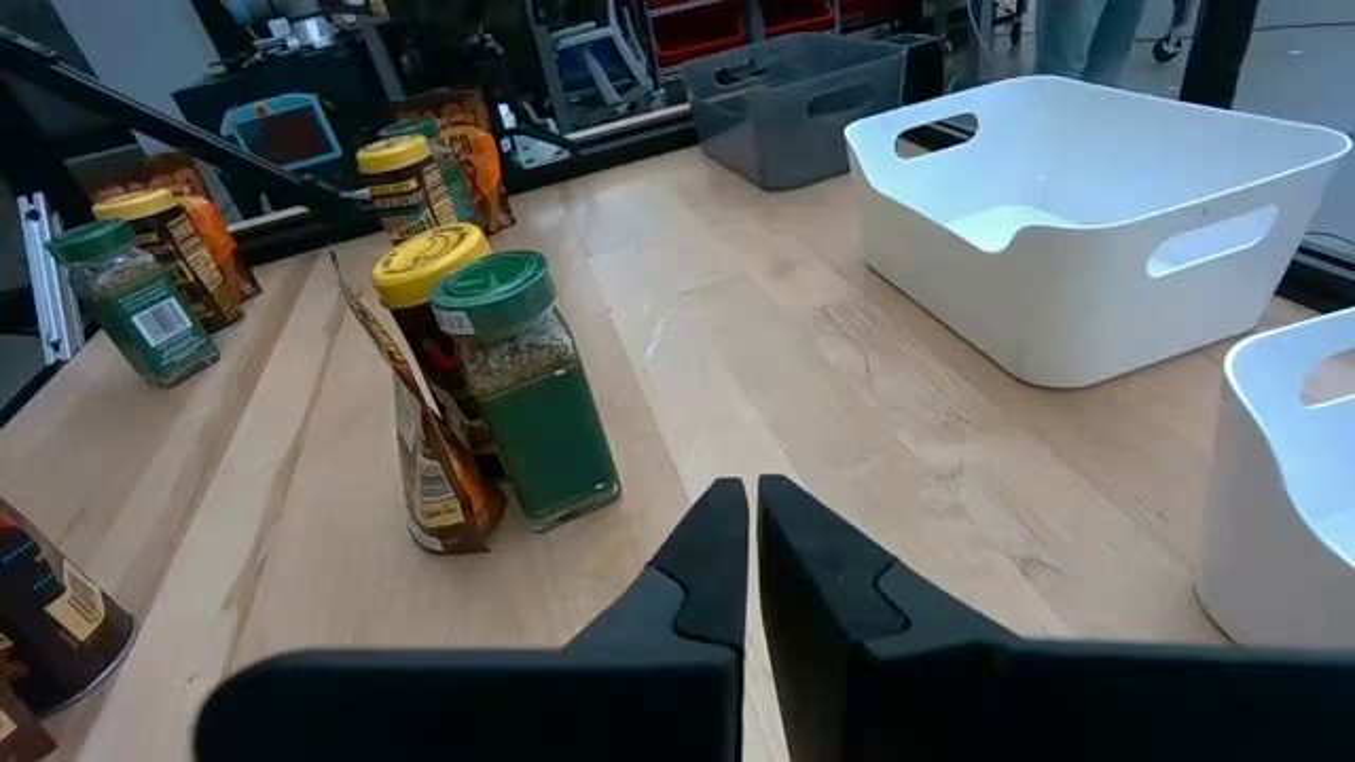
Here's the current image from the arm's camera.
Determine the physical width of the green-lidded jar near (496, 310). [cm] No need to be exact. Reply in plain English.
The green-lidded jar near (496, 310) is approximately 4cm in width.
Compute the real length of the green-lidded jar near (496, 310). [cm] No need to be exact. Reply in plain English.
The true length of the green-lidded jar near (496, 310), not its pixel size, is 11cm.
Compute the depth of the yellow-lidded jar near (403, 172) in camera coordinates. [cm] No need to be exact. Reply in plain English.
From the look of it, the yellow-lidded jar near (403, 172) is 47cm from the camera.
